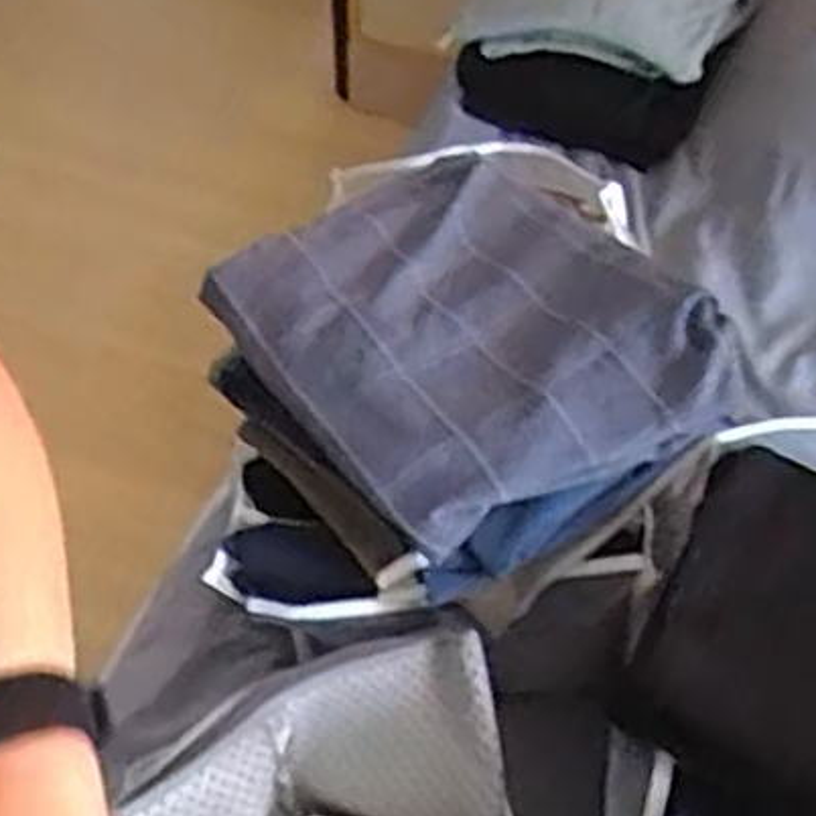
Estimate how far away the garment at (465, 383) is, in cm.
78.5
